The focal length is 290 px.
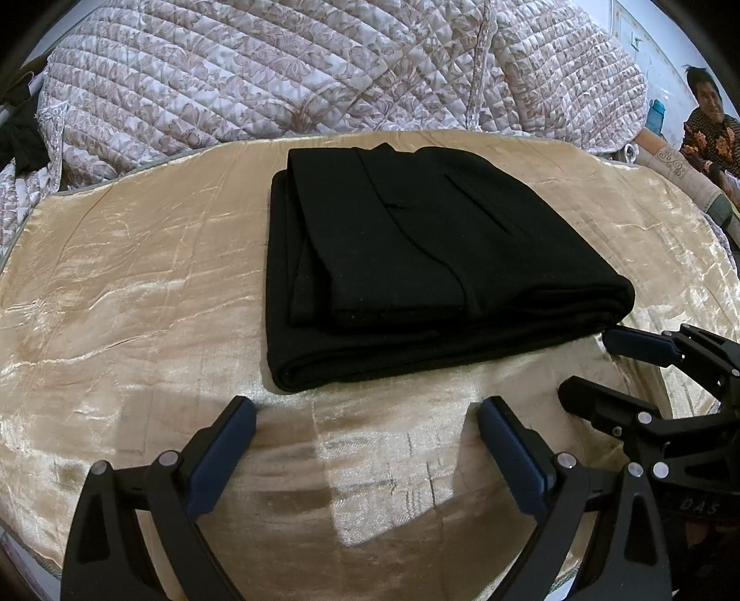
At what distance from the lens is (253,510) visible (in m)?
0.080

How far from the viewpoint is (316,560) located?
0.231 ft

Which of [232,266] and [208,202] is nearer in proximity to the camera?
[232,266]

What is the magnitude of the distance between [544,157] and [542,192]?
0.441 feet

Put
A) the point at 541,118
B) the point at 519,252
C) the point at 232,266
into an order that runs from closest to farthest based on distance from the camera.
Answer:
the point at 519,252, the point at 232,266, the point at 541,118

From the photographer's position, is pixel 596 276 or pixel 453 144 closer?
pixel 596 276

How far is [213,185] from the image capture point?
0.235 metres

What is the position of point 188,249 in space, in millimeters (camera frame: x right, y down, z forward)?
(-127, -48, 171)

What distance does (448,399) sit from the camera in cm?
11.0

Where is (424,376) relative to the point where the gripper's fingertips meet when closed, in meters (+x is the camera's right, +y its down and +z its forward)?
(0.025, -0.010, -0.014)

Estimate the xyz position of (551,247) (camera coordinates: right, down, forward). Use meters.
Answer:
(0.109, -0.041, 0.137)

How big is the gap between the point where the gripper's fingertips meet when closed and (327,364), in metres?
0.033

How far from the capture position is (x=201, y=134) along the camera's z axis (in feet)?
1.016

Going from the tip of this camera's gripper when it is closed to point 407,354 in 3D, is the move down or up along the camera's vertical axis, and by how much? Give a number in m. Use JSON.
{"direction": "up", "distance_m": 0.020}

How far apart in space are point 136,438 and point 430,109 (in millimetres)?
548

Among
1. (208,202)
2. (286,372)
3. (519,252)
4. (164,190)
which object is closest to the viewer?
(286,372)

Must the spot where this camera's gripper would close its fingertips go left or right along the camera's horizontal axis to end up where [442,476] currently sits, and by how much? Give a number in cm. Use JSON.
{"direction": "right", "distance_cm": 2.9}

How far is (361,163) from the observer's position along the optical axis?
0.604ft

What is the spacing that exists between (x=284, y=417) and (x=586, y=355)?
158mm

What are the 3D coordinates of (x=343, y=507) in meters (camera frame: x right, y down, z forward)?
(-0.008, 0.066, 0.083)

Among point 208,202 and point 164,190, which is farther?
point 164,190

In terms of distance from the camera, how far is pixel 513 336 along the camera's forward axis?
4.51 inches

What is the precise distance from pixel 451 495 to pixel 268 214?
0.207 metres

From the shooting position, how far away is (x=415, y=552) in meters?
0.073

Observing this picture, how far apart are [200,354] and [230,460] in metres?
0.062

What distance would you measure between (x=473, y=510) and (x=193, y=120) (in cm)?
51.5

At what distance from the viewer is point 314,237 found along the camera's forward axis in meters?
0.129
